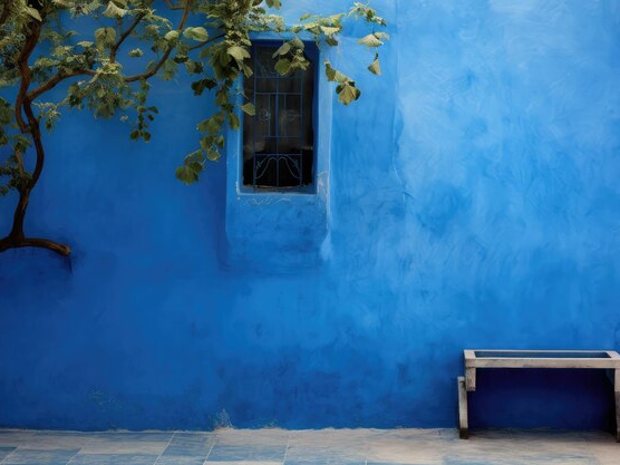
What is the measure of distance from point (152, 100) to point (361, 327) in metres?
2.22

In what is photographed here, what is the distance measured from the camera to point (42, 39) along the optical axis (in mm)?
7793

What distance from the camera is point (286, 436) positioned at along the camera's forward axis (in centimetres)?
811

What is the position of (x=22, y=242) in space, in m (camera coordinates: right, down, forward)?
(-2.01, 0.07, 7.90)

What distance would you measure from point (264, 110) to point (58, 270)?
74.5 inches

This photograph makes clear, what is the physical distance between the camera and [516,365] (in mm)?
7815

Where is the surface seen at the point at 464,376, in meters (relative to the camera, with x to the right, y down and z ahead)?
(1.11, 1.03, 8.10)

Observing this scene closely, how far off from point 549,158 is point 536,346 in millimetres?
1349

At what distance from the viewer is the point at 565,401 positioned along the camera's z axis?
26.8ft

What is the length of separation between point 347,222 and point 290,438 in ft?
5.24

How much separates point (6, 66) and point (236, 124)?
1610mm

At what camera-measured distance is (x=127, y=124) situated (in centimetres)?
814

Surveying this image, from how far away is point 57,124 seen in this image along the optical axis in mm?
8153

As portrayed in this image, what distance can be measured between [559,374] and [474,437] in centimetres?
79

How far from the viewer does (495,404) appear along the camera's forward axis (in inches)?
323

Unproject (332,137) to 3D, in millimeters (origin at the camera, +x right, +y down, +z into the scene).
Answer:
(164, -680, 8110)

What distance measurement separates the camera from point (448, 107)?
26.6 ft

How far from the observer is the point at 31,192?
8168 mm
